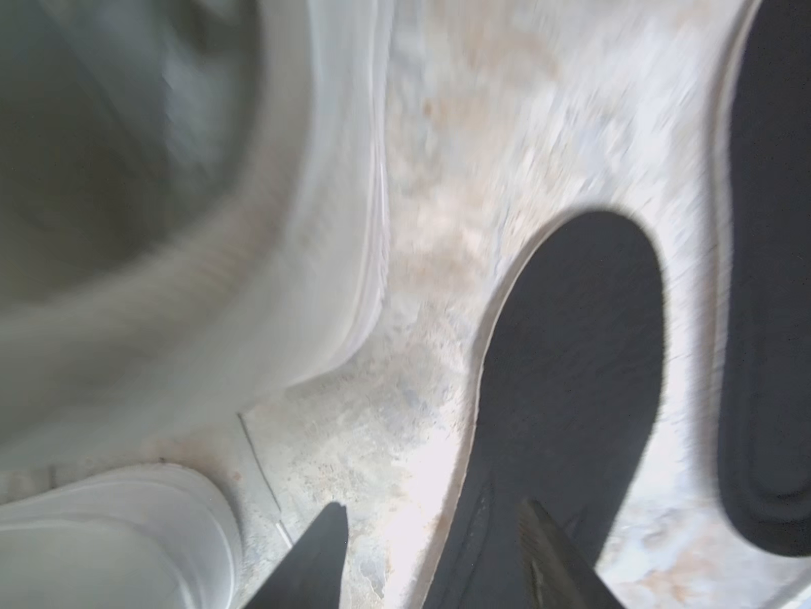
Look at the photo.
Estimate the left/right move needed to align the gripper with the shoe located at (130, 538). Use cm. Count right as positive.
-11
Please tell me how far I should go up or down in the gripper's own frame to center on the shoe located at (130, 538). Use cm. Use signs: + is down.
+3
